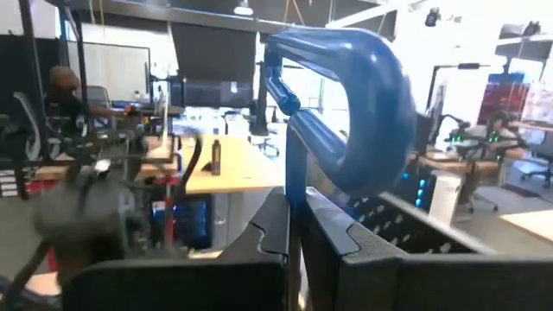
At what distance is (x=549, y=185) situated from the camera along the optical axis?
408.1 cm

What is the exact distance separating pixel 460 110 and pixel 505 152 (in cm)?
74.2

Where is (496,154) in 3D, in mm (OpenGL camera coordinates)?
(2615, 2, -3287)

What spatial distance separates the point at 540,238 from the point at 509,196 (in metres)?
3.404

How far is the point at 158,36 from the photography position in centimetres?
434.1

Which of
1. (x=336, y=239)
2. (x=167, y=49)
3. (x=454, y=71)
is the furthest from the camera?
(x=167, y=49)

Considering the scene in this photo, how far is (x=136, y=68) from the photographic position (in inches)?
163.08

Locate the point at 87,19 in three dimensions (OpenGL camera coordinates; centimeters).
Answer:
(-270.2, 194.8, -401.6)

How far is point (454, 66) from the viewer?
3647mm

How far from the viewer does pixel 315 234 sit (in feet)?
0.245

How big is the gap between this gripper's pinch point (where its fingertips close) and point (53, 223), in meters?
0.209

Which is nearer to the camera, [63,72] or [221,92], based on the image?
[63,72]

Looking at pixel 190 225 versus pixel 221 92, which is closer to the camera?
pixel 190 225

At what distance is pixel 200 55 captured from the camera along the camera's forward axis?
4595 millimetres

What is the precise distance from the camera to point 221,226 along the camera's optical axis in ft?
7.443

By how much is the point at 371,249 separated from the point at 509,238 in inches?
146.19

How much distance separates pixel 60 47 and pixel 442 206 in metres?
4.517

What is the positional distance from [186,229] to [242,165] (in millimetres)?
653

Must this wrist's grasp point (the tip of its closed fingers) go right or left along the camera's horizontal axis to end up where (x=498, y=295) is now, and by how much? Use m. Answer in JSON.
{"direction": "right", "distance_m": 0.018}

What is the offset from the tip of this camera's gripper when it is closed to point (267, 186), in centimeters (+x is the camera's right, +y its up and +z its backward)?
(-6.1, -19.3, -177.2)

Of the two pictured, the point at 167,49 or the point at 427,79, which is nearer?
the point at 427,79

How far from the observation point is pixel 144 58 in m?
4.172

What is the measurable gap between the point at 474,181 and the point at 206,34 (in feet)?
14.157

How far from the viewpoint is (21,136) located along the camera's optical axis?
1691 millimetres

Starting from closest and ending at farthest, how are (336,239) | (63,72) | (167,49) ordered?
(336,239) < (63,72) < (167,49)

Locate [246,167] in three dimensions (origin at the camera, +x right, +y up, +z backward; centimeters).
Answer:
(-22.4, -10.1, -223.4)

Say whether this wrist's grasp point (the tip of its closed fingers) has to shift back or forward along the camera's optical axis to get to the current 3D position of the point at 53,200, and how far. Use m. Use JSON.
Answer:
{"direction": "forward", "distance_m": 0.118}
